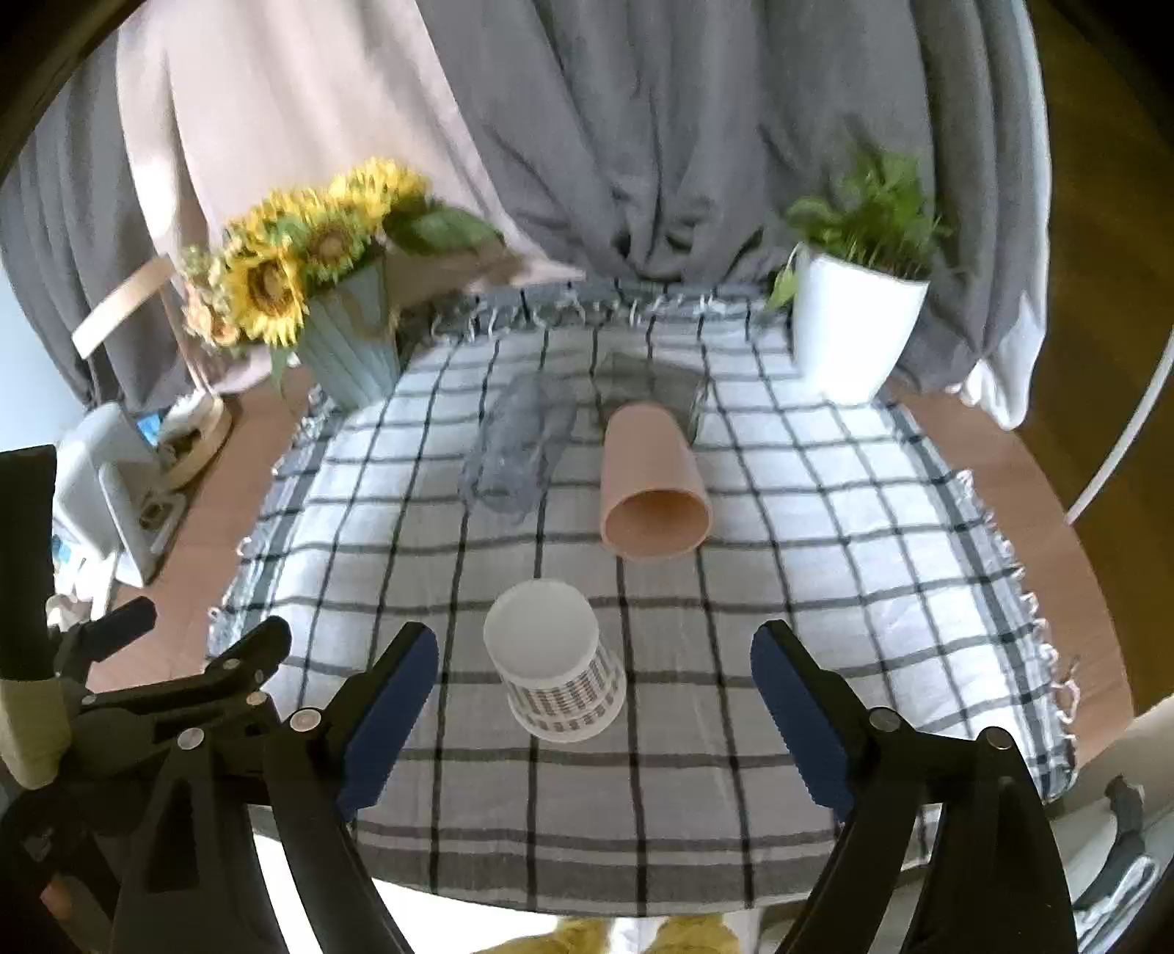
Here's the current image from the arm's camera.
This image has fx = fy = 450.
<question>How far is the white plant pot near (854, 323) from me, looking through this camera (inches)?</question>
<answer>In camera coordinates, the white plant pot near (854, 323) has a depth of 13.5 in.</answer>
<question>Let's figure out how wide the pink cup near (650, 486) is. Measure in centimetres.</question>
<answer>The pink cup near (650, 486) is roughly 6.8 cm across.</answer>
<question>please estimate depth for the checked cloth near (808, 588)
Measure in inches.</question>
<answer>The checked cloth near (808, 588) lies at roughly 11.5 in from the camera.</answer>
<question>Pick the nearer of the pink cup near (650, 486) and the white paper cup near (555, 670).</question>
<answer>Comparing the pink cup near (650, 486) and the white paper cup near (555, 670), the smaller distance from the camera belongs to the white paper cup.</answer>
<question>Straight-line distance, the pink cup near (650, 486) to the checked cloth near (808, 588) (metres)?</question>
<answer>The vector from the pink cup near (650, 486) to the checked cloth near (808, 588) has a length of 0.140 m.</answer>
